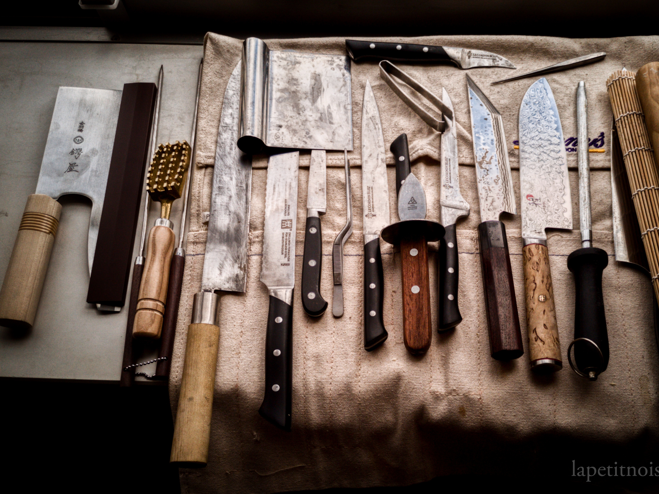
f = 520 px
Prompt: I want to know how far the stainless steel blade located at (228,203) is from the point at (408,0). Measure in cm.
Response: 41.9 cm.

Prompt: The stainless steel blade located at (228,203) or the point at (173,94), farther from camera?
Response: The point at (173,94).

Prompt: Work out how far the point at (87,57) is from the camera's viewpoint. Measure in cm.
Response: 75.8 cm.

Prompt: Please report the distance between the lens and the point at (408,0). Measure in cm.
Response: 77.4 cm.

